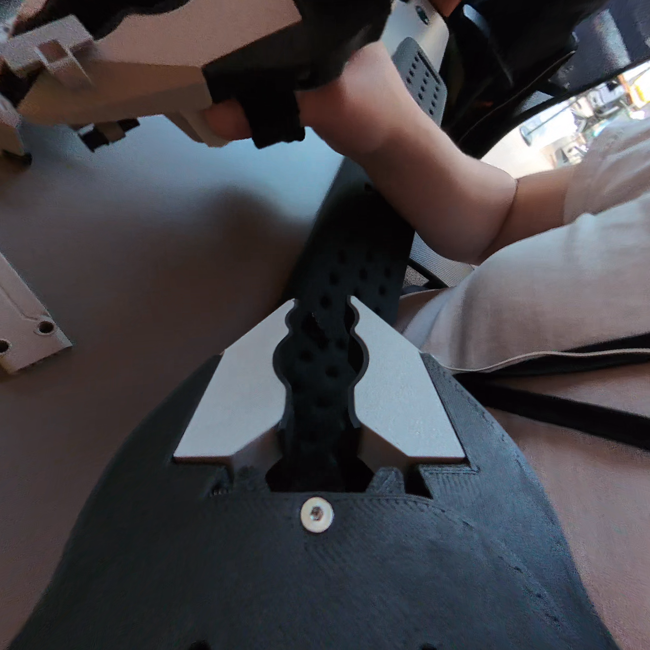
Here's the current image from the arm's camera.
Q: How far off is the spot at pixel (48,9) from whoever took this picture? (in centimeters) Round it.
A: 8cm
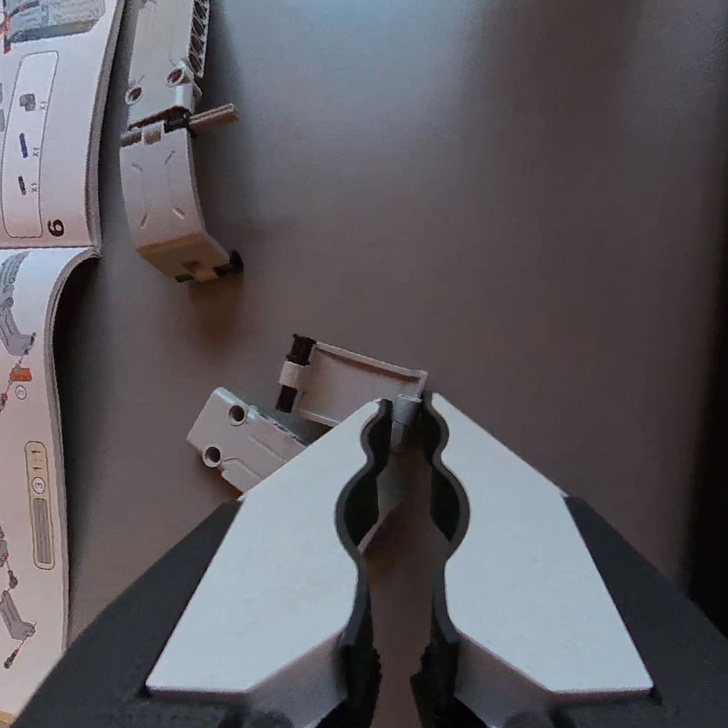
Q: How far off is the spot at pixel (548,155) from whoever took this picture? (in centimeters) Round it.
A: 16cm
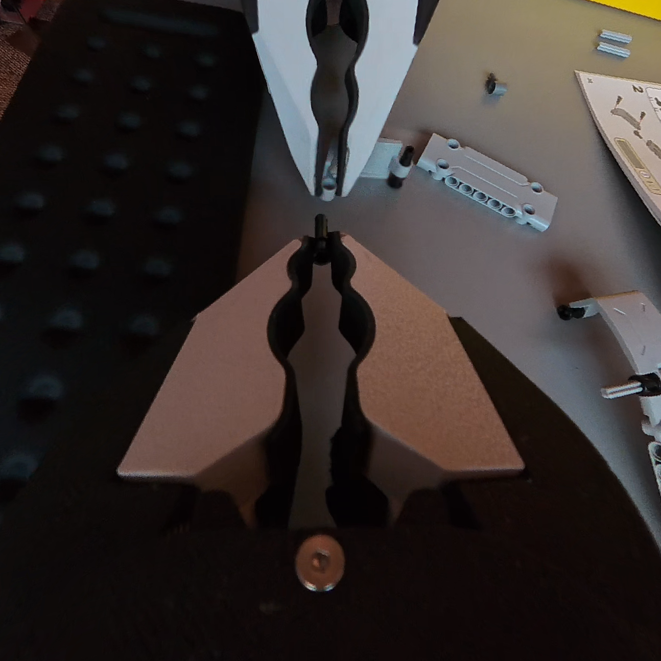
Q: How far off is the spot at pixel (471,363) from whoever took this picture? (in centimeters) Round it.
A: 9cm
